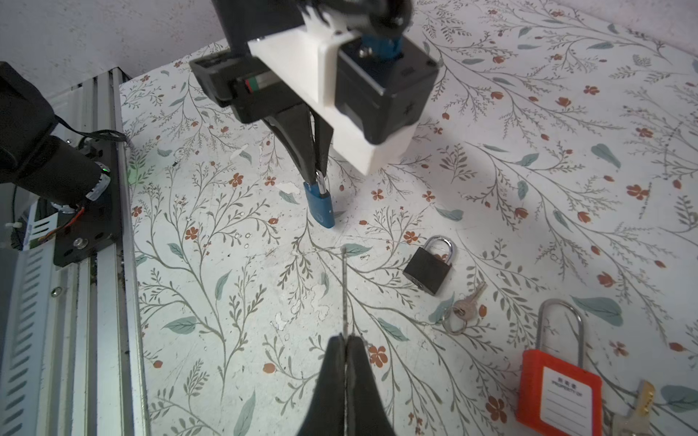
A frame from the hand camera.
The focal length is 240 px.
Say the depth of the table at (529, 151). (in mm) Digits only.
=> 272
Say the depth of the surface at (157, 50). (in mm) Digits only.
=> 506
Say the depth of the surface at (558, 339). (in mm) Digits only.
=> 189
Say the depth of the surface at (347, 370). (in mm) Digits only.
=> 76
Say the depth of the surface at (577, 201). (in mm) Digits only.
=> 238
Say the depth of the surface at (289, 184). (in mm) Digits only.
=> 294
